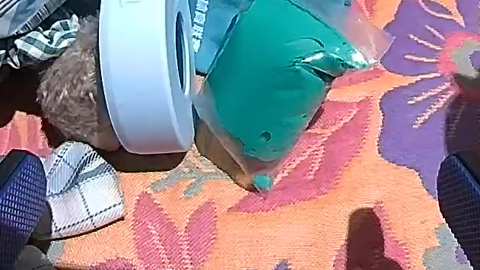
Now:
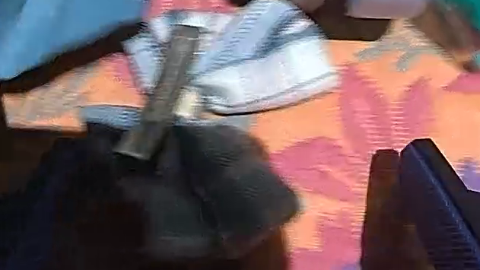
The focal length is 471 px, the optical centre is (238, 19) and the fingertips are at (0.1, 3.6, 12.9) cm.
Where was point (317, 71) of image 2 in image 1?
[109, 202]
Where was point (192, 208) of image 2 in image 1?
out of view
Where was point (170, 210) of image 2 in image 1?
out of view
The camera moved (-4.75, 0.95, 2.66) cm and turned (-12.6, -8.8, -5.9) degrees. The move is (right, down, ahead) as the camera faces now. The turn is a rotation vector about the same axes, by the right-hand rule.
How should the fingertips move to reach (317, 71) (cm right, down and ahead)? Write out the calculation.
In image 1: (109, 202)
Lens distortion: too large to triangulate
Depth: about 13.3 cm
Right of the camera = (x - centre x) * depth / focal length = (317 - 238) * 13.3 / 471 = 2.2 cm
Down from the camera = (y - centre y) * depth / focal length = (71 - 19) * 13.3 / 471 = 1.5 cm
From the fingertips = (right, down, depth) - fingertips = (2.2, 1.5, 13.3) - (0.1, 3.6, 12.9) = (2.1, -2.1, 0.4) cm
If I closed now, would that point be between the fingertips? no
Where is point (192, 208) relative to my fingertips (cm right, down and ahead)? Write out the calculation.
In image 1: out of view, so can't triangulate
Depth: about 11.2 cm
Right of the camera: about -1.2 cm
Down from the camera: about 4.8 cm
From the fingertips = (right, down, depth) - fingertips = (-1.2, 4.8, 11.2) - (0.1, 3.6, 12.9) = (-1.3, 1.2, -1.7) cm
If I closed now, would that point be between the fingertips? yes
